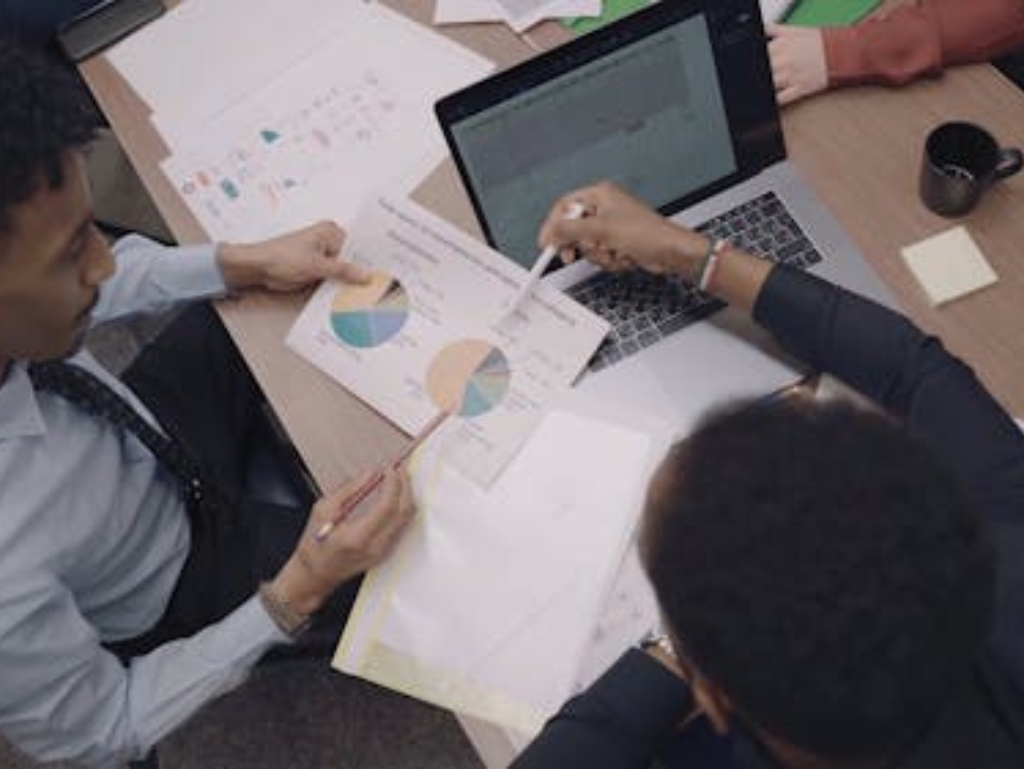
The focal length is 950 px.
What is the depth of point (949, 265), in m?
1.10
